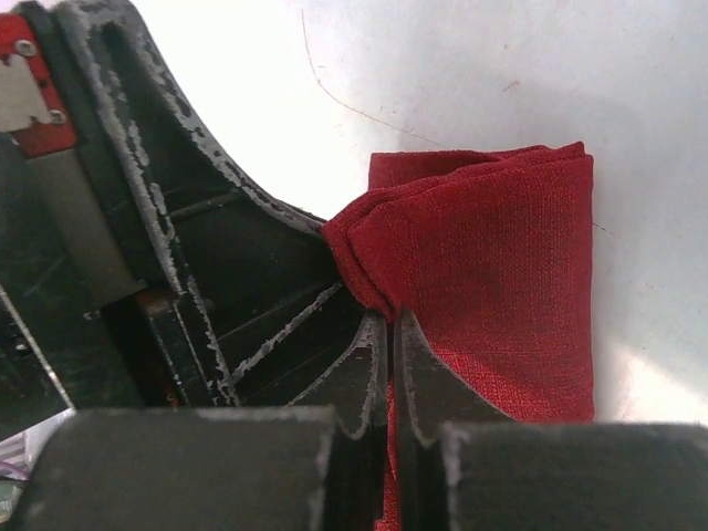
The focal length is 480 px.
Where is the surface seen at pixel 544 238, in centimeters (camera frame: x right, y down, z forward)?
(5.3, -0.7, 12.7)

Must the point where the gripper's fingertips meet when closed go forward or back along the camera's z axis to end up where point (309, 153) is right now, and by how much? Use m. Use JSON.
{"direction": "forward", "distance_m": 0.079}

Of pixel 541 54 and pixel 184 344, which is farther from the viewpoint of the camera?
pixel 541 54

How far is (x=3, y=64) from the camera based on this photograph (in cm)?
7.0

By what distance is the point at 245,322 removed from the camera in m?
0.118

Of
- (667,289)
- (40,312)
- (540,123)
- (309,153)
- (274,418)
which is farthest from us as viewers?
(309,153)

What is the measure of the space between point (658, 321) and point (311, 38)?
0.601ft

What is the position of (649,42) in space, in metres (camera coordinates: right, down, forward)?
(0.083, -0.063, 0.126)

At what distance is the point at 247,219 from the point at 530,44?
109 mm

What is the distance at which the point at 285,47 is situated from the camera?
23.1cm

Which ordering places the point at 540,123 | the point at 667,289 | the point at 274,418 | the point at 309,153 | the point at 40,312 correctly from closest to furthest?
the point at 274,418
the point at 40,312
the point at 667,289
the point at 540,123
the point at 309,153

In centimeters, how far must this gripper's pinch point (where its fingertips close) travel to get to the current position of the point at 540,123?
8.0

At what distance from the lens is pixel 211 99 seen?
27.8 centimetres

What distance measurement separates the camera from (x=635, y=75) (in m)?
0.129

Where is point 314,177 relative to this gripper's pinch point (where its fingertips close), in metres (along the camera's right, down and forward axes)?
(-0.030, -0.058, 0.078)

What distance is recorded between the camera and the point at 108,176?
84 mm

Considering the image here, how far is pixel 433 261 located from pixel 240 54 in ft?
0.604

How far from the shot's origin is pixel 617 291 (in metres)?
0.139

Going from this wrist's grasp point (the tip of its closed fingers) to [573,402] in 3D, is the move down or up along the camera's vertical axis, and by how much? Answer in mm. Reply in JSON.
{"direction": "down", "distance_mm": 24}

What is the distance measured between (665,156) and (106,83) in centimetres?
13.6

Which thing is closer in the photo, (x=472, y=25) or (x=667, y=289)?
(x=667, y=289)

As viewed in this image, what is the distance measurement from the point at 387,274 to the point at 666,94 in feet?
0.304

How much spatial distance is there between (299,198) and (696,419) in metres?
0.182

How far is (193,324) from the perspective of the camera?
98mm

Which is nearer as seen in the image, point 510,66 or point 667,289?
point 667,289

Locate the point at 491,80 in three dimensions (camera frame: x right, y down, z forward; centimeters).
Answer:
(4.8, -6.4, 16.0)

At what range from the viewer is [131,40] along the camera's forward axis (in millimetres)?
80
